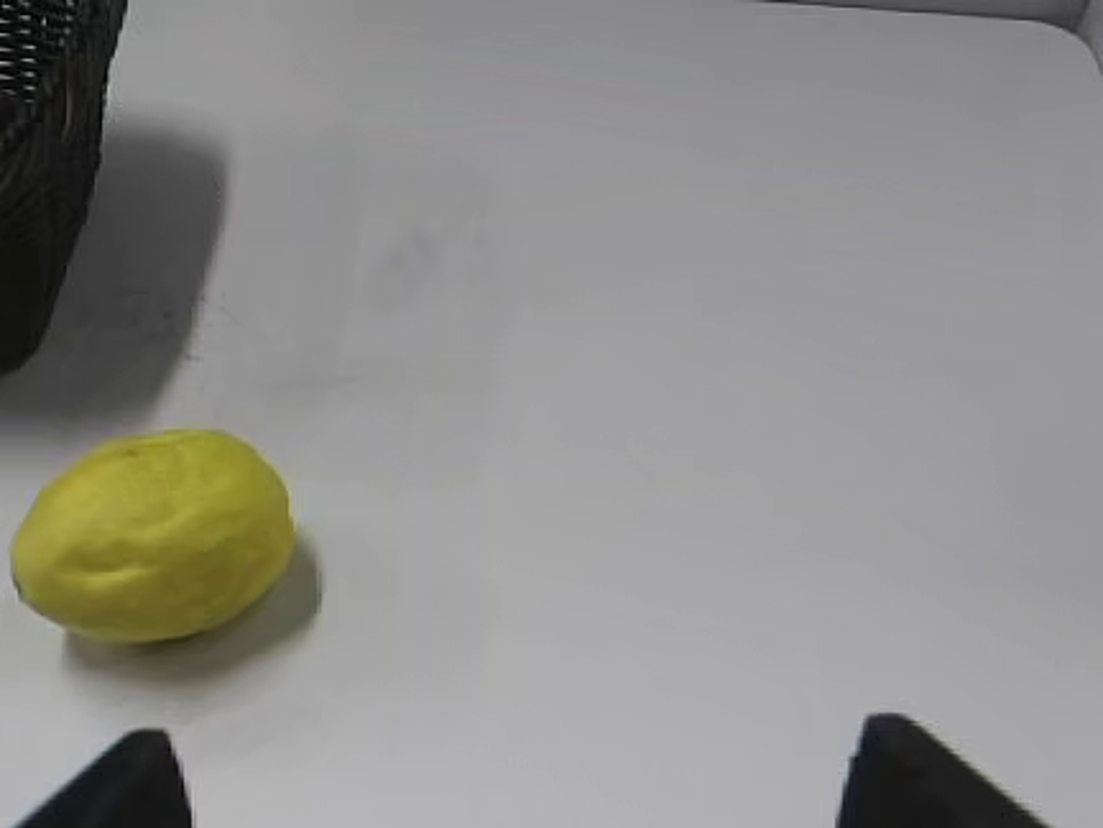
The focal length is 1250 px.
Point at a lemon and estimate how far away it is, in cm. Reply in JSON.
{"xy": [157, 532], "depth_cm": 35.9}
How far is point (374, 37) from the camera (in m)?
0.630
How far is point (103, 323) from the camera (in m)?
0.494
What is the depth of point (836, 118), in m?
0.605
